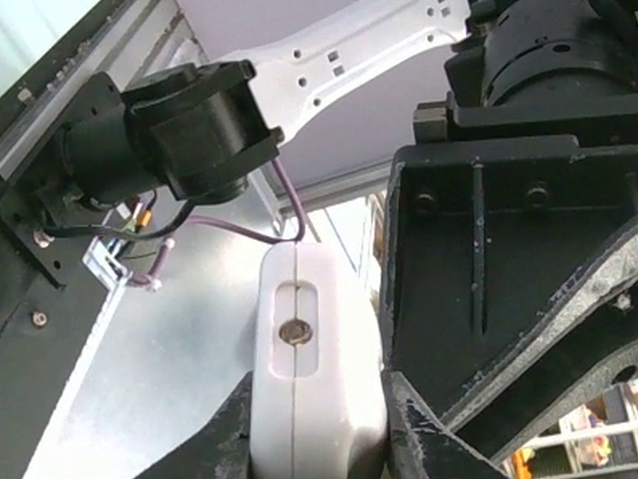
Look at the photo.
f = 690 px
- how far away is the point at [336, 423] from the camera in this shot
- Approximately 93mm.
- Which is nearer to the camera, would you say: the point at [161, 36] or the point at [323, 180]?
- The point at [161, 36] is closest.
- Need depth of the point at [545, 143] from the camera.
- It's roughly 183mm from the lens.
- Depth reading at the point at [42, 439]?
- 410mm.
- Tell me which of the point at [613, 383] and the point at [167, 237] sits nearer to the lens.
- The point at [613, 383] is nearer the lens.
